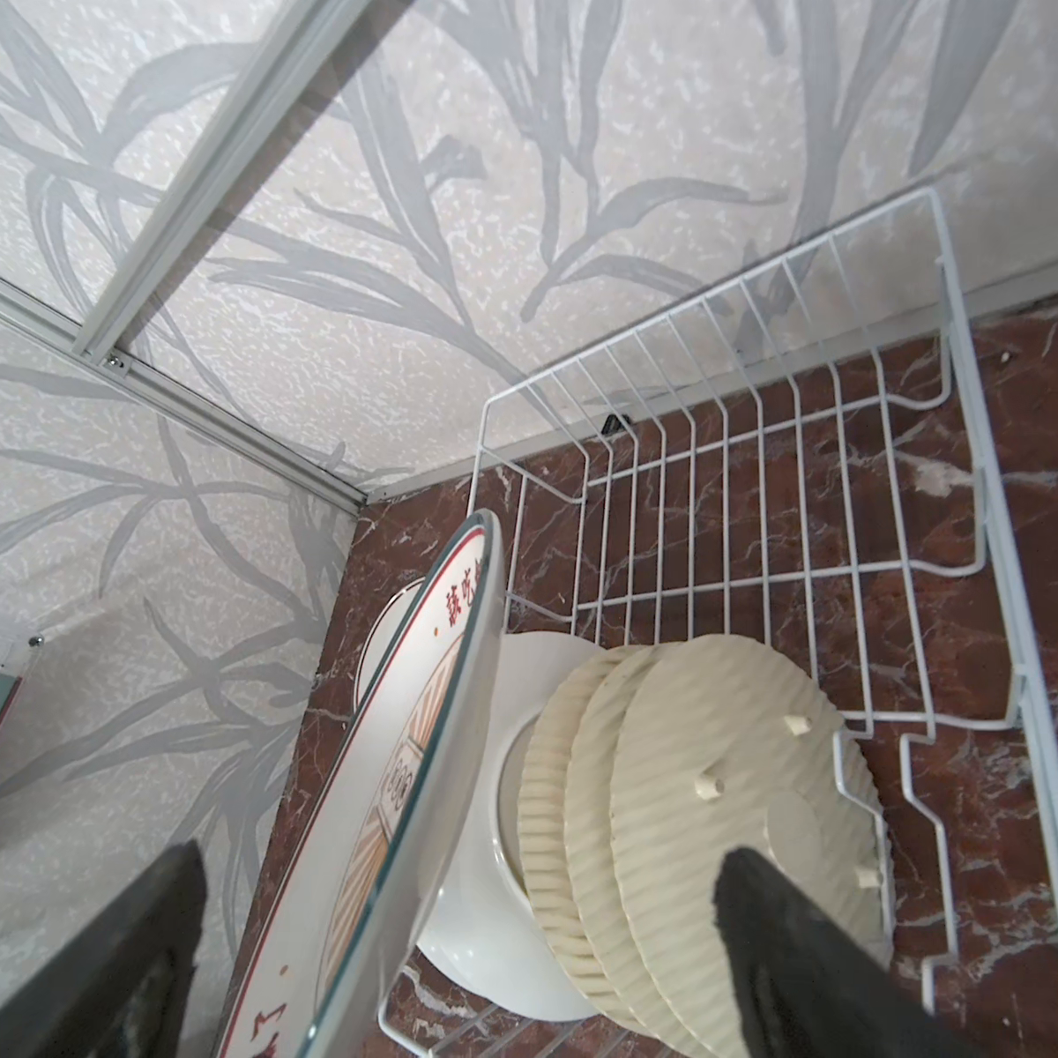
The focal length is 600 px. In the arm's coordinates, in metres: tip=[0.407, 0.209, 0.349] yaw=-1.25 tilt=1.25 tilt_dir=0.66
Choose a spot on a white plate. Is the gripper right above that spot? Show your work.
White plate: at (482, 938)
Going straight down, the gripper lands at: (952, 969)
Gap right in the image ≈ -0.173 m
Gap up in the image ≈ 0.011 m
Image right, in the arm's axes = (cos(yaw), sin(yaw)) = (cos(-1.25), sin(-1.25)) = (0.315, -0.949)
Image up, in the arm's axes = (-sin(yaw), cos(yaw)) = (0.949, 0.315)
Move = gap right · image right + gap up · image up = -0.173 · (0.315, -0.949) + 0.011 · (0.949, 0.315) = (-0.044, 0.168) m
New position = tip + move = (0.407, 0.209) + (-0.044, 0.168) = (0.363, 0.377) m
Length of the move = √((-0.044)² + 0.168²) = 0.174 m
Lined up (within 0.02 m)? 0.174 ≥ 0.02, so no
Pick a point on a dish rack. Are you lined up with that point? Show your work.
Dish rack: at (752, 479)
Going straight down, the gripper lands at: (952, 969)
Gap right in the image ≈ -0.007 m
Gap up in the image ≈ 0.289 m
Image right, in the arm's axes = (cos(yaw), sin(yaw)) = (cos(-1.25), sin(-1.25)) = (0.315, -0.949)
Image up, in the arm's axes = (-sin(yaw), cos(yaw)) = (0.949, 0.315)
Move = gap right · image right + gap up · image up = -0.007 · (0.315, -0.949) + 0.289 · (0.949, 0.315) = (0.272, 0.098) m
New position = tip + move = (0.407, 0.209) + (0.272, 0.098) = (0.679, 0.307) m
Length of the move = √(0.272² + 0.098²) = 0.289 m
Lined up (within 0.02 m)? 0.289 ≥ 0.02, so no
